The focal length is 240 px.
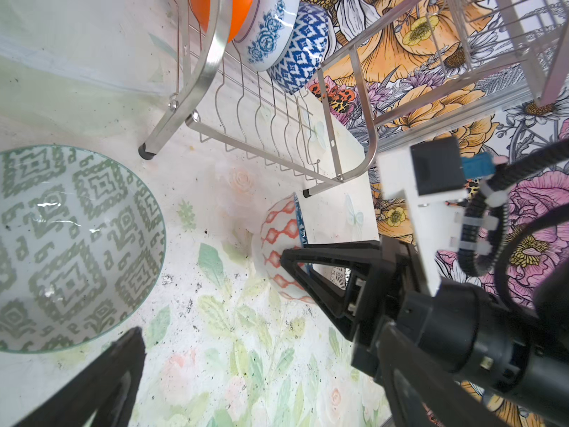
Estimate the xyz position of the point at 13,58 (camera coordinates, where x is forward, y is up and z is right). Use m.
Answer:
(0.172, 0.119, -0.222)

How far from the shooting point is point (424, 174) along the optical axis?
157mm

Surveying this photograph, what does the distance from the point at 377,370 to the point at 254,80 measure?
1.452ft

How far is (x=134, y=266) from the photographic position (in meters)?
0.186

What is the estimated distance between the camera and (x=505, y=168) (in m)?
0.149

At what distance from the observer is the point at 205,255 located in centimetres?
27.6

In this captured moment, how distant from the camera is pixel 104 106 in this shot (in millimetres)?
221

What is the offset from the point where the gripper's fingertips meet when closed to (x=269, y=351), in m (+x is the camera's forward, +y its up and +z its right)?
(0.229, -0.123, -0.012)

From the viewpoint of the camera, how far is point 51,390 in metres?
0.157

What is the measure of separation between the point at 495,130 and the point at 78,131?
948mm

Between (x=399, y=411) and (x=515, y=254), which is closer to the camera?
(x=399, y=411)

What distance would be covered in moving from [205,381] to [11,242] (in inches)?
7.99

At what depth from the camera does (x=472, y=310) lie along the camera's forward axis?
16.4cm

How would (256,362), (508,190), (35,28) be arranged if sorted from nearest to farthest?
1. (508,190)
2. (35,28)
3. (256,362)

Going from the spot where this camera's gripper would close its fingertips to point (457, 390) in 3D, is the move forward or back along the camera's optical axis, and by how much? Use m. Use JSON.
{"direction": "back", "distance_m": 0.026}

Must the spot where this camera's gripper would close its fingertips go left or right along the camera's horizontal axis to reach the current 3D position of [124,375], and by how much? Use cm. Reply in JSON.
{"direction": "left", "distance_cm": 4.4}

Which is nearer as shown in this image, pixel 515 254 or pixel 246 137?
pixel 246 137

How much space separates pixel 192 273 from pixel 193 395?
110 mm

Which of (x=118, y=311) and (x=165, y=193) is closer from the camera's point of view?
(x=118, y=311)

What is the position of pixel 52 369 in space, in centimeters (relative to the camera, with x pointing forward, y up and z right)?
(15.9, -10.4, -16.6)

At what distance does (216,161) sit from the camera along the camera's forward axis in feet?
1.047

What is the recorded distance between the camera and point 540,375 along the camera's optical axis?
0.492ft

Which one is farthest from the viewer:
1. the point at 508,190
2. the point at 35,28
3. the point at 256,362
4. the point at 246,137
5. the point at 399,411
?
the point at 246,137

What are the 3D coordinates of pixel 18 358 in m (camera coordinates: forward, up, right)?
(0.147, -0.091, -0.178)

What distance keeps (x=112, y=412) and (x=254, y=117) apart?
400 mm

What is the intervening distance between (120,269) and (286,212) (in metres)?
0.150

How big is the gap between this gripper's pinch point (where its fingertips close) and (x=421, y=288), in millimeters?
111
